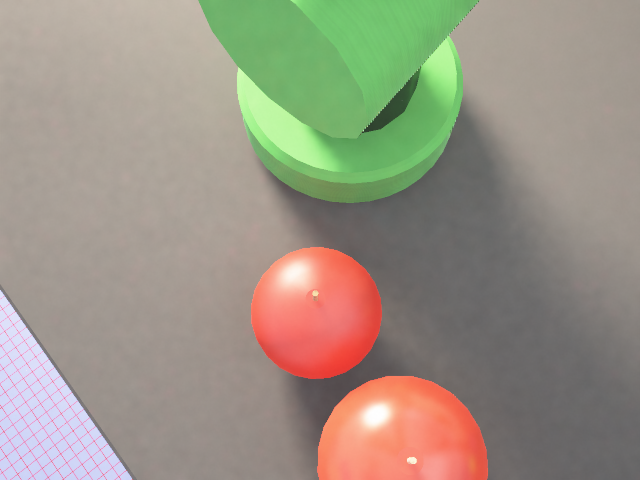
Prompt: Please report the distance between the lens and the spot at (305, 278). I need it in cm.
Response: 30.9

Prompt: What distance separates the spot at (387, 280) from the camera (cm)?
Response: 36.5

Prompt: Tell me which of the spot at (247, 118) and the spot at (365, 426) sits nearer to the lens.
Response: spot at (365, 426)

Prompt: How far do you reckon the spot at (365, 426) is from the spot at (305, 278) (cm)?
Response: 6.8

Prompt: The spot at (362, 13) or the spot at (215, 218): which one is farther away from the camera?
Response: spot at (215, 218)

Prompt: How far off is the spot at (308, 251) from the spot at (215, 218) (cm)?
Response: 7.5

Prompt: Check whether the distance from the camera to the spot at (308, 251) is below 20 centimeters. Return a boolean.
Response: False

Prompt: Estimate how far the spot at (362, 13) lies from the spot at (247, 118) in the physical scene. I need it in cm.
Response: 12.5

